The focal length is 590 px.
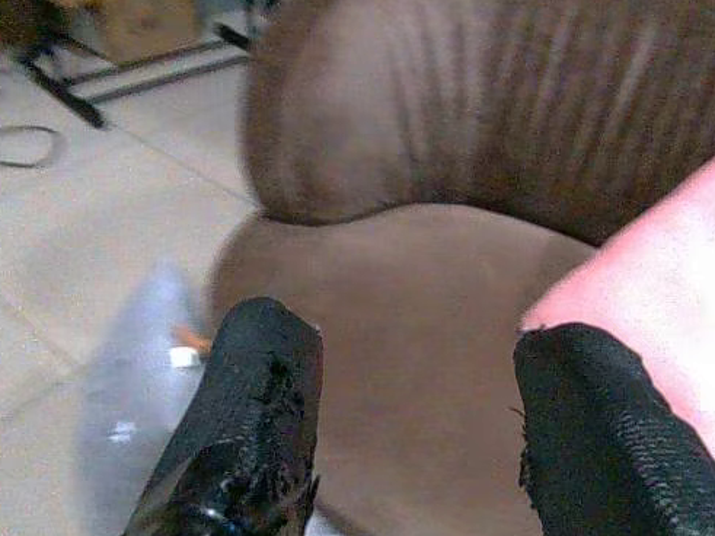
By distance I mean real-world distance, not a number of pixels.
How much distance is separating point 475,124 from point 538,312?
0.300m

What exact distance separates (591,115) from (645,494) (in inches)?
30.92

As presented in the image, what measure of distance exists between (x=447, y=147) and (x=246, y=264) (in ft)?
1.043

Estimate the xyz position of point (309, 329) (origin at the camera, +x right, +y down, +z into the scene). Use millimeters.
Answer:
(-8, 10, 94)

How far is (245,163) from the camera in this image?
756mm

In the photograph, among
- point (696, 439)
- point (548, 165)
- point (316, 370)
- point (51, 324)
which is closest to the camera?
point (696, 439)

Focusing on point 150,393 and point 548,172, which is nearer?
point 150,393

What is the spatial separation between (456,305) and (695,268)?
24.5 centimetres

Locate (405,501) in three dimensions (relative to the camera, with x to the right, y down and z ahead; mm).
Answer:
(42, 205, 513)

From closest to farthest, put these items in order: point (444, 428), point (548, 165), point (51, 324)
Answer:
point (444, 428), point (548, 165), point (51, 324)

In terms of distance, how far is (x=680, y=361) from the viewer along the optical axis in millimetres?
509

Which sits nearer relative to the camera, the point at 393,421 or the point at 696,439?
the point at 696,439

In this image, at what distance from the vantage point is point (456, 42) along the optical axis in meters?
0.765

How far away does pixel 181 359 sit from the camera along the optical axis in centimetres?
64.1

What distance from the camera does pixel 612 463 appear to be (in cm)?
6.6

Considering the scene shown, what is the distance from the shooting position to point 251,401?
69 mm

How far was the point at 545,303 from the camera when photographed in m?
0.633

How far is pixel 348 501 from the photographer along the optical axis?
1.717 feet

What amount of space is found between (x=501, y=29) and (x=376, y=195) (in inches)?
10.49

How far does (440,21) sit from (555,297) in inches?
14.93

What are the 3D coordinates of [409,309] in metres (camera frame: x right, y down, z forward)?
(0.059, 0.047, 0.661)

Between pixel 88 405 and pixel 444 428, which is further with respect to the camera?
pixel 88 405

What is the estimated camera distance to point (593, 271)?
601 mm
